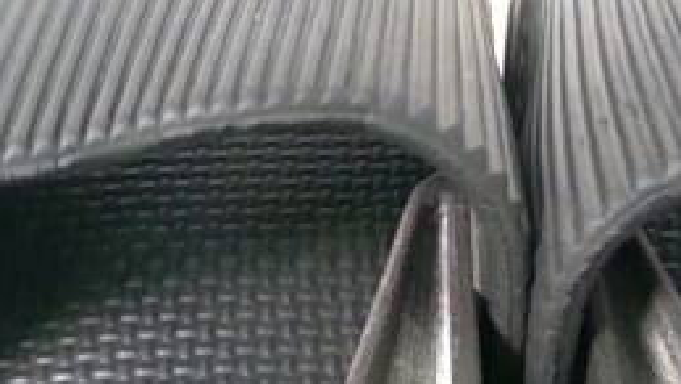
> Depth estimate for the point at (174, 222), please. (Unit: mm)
Approximately 119 millimetres.
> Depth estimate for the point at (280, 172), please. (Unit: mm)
Approximately 118 millimetres.
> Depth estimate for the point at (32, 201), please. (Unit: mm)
Approximately 122 millimetres.
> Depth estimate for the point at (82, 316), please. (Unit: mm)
Approximately 112 millimetres.
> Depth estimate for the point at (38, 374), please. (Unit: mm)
Approximately 108 millimetres.
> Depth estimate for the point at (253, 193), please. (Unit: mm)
Approximately 119 millimetres.
